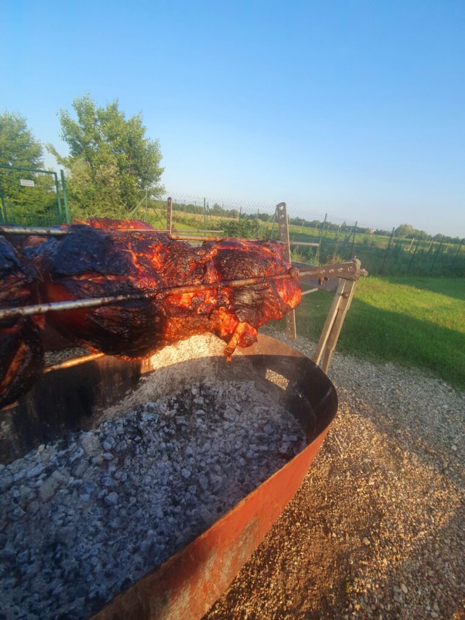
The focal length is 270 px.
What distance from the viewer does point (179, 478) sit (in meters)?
2.26

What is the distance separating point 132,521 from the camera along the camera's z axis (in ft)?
6.40

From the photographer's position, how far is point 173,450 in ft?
8.11

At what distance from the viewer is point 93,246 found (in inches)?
63.9

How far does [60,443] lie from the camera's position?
7.77 ft

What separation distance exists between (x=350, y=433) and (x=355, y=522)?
1.13 meters

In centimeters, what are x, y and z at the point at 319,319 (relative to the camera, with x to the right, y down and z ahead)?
(225, 26, 707)

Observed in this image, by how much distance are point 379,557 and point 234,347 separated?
199 cm

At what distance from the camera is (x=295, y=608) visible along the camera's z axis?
179 cm

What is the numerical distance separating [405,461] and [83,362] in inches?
139

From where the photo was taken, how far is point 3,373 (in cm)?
132

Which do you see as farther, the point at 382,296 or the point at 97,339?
the point at 382,296

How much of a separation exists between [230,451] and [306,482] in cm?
83

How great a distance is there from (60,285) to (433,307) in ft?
37.4

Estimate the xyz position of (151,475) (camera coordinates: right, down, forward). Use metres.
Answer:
(-0.66, 1.35, 2.24)

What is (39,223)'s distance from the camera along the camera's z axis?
11914mm

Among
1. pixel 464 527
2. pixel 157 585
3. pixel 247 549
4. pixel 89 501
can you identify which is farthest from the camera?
pixel 464 527

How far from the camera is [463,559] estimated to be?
2215mm

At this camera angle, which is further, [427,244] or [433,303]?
[427,244]

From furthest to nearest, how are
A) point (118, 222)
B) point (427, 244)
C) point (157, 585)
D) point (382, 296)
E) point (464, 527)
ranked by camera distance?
point (427, 244)
point (382, 296)
point (118, 222)
point (464, 527)
point (157, 585)

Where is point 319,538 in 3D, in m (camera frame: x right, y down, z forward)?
(0.70, 1.84, 2.21)

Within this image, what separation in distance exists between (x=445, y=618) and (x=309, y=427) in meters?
1.44

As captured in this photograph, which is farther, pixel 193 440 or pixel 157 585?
pixel 193 440
